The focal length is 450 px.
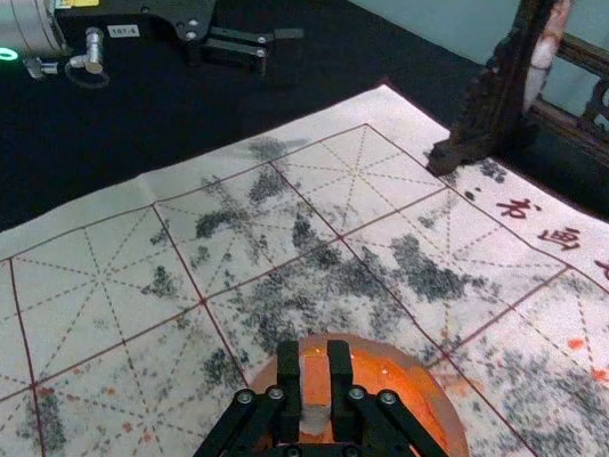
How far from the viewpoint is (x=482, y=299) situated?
26.6cm

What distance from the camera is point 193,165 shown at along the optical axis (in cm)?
35.9

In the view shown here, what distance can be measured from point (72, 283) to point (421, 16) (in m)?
0.451

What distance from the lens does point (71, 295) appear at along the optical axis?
0.273m

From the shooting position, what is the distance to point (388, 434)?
0.400 feet

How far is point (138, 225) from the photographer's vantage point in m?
0.313

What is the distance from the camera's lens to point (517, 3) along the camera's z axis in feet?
1.320

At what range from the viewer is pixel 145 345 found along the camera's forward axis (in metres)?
0.250

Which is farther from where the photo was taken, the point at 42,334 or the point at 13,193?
the point at 13,193

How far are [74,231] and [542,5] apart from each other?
336mm

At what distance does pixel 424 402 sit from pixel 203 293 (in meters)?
0.138

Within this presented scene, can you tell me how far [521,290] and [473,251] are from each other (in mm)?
38

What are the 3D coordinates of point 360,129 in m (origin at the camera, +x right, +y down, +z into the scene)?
(0.049, -0.086, 0.387)

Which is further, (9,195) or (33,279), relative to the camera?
(9,195)

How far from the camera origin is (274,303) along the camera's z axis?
0.268 m

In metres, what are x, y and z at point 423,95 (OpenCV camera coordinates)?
(0.113, -0.127, 0.424)

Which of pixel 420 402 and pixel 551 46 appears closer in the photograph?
pixel 420 402

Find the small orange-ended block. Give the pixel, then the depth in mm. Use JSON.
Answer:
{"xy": [315, 393], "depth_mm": 143}
